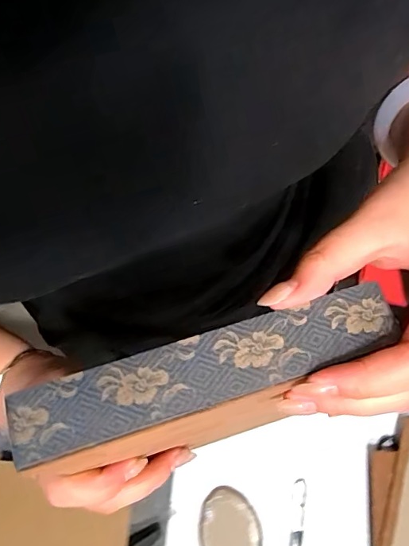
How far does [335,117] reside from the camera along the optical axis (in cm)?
21.6

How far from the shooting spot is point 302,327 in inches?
7.70

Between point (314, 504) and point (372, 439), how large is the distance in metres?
0.130

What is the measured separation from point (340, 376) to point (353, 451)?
0.575 metres

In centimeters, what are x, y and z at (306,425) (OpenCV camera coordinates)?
(16.1, 24.0, 69.7)

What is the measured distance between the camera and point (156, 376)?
190 mm

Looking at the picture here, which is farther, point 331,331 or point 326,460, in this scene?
point 326,460

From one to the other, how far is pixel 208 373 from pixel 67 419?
0.061m

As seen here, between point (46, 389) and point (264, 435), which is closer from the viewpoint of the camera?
point (46, 389)

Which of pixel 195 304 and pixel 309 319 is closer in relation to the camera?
pixel 309 319

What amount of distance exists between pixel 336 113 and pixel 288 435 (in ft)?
1.914

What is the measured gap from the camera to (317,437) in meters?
0.688

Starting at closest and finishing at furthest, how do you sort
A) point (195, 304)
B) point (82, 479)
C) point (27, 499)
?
point (82, 479) → point (195, 304) → point (27, 499)

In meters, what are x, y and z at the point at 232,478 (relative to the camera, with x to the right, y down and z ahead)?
(0.043, 0.314, 0.678)

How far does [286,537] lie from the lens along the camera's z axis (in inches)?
25.29

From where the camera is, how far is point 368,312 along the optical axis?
0.197 metres

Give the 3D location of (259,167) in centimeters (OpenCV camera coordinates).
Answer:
(2.7, -5.1, 22.2)

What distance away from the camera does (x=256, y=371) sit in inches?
7.43

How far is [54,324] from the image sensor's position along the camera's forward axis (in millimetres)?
396

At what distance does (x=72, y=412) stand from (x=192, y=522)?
22.44 inches

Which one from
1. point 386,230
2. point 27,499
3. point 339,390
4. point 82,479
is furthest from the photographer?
point 27,499

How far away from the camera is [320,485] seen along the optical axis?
0.658 meters

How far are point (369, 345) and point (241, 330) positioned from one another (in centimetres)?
5.6
